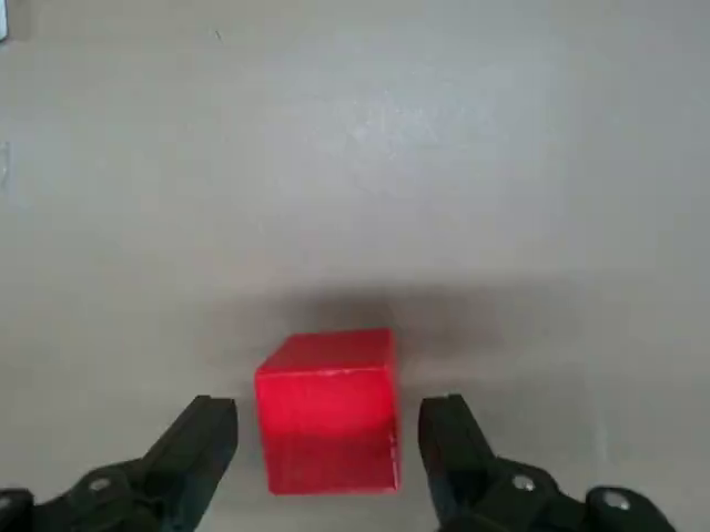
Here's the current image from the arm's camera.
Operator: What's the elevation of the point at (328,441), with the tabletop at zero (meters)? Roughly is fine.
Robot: 0.06 meters.
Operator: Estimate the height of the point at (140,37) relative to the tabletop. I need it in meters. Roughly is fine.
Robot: 0.00 meters.
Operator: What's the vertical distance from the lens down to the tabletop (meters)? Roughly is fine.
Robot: 0.19 meters.
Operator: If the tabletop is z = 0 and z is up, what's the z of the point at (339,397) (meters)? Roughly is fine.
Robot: 0.06 meters.
